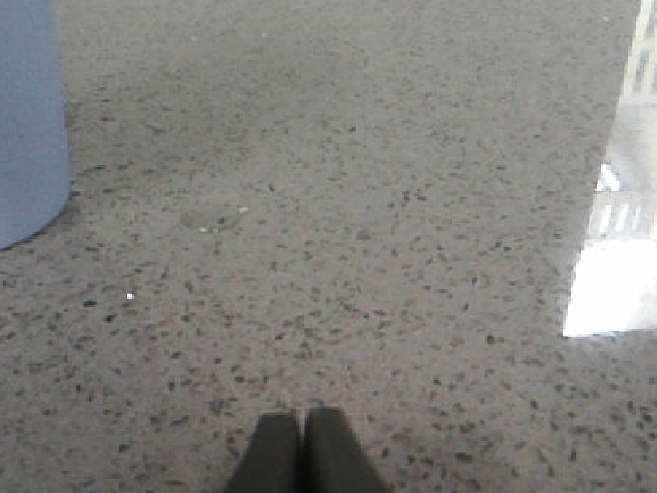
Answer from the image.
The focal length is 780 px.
What's the range from the camera to the surface at x=5, y=256? A rough figure will do. Answer: About 21cm
Range to the surface at x=153, y=256? A rough figure will do. Answer: About 21cm
how far past the surface at x=70, y=347 is the surface at x=156, y=151, depth-wise
A rough figure will do. Answer: About 8cm
Let me check the distance from the surface at x=70, y=347 to the surface at x=5, y=256. A rough figure will do. Answer: About 4cm
